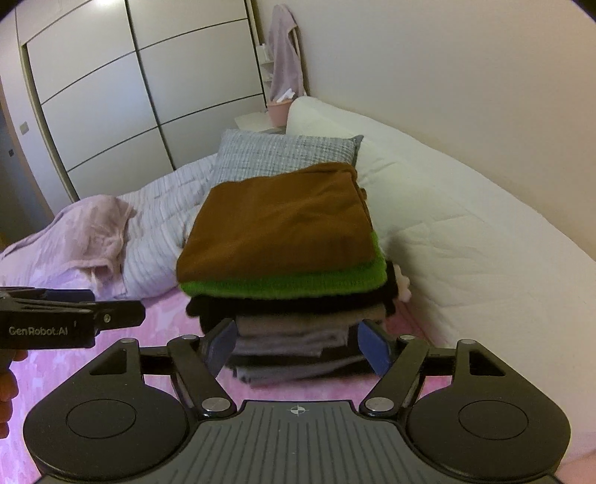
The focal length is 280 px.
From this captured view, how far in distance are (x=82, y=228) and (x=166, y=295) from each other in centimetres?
31.8

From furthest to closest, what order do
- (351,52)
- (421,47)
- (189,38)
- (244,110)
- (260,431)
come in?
1. (244,110)
2. (189,38)
3. (351,52)
4. (421,47)
5. (260,431)

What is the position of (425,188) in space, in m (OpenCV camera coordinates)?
(0.234, -0.135, 0.471)

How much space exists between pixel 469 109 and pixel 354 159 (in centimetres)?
32.0

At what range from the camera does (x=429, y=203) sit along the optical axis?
0.459m

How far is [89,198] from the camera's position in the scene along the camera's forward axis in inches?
27.91

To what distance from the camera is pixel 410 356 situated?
0.081 metres

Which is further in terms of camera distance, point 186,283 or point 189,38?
point 189,38

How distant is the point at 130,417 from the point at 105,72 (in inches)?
81.09

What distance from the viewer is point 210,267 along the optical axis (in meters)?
0.321

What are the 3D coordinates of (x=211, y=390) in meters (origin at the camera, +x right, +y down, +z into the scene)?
(-0.023, 0.034, 0.062)

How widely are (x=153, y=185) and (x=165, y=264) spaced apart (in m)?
0.561

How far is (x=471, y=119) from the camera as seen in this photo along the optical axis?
17.30 inches

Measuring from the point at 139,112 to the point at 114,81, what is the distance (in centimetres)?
31.1

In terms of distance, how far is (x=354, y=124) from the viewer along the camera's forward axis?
710 millimetres

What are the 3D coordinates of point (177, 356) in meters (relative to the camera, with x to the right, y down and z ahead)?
(-0.040, 0.031, 0.078)

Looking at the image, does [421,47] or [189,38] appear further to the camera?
[189,38]

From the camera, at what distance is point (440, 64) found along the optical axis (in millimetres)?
439

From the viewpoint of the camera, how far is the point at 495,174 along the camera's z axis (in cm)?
43.9

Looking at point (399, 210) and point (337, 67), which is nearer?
point (399, 210)

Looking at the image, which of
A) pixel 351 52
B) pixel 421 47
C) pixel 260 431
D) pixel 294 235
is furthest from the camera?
pixel 351 52

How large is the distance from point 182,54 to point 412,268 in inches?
71.95

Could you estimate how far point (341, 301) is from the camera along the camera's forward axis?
35.6 centimetres
